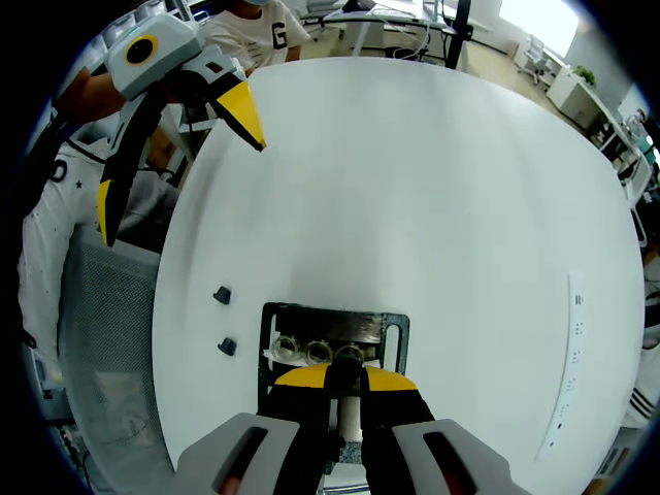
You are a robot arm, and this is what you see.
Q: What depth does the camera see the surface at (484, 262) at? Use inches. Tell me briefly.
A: The distance between the lens and the surface at (484, 262) is 7.9 in.
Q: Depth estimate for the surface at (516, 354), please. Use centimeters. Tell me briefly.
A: Measured from the camera, the surface at (516, 354) is 17.0 cm away.
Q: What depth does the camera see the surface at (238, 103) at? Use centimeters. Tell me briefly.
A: Relative to the camera, the surface at (238, 103) sits at a depth of 8.8 cm.
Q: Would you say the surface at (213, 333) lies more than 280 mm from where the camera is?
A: Nope
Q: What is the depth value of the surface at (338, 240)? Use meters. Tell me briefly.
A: From the lens, the surface at (338, 240) is about 0.218 m away.
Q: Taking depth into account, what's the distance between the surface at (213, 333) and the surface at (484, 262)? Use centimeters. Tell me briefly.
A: The surface at (213, 333) and the surface at (484, 262) are 30.5 cm apart.
